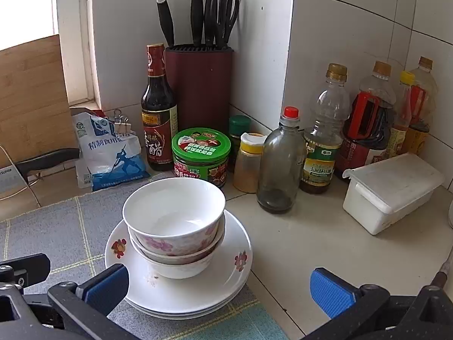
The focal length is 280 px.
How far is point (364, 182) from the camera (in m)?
0.415
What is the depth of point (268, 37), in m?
0.401
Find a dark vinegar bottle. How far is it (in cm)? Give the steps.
Location: (159, 106)
Edge pixels: (141, 109), (176, 105)
Span in pixels = √((176 - 141)² + (109 - 105)²) = 35 px
Real span ≈ 6.3 cm
Distance = focal length · real span / span in pixels = 280 · 6.3 / 35 = 50.4 cm
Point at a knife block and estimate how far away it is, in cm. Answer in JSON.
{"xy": [199, 73], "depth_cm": 47.7}
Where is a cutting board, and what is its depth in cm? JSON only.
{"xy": [7, 97], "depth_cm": 37.7}
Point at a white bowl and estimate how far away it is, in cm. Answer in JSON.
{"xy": [172, 215], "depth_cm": 34.1}
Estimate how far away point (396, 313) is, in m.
0.074
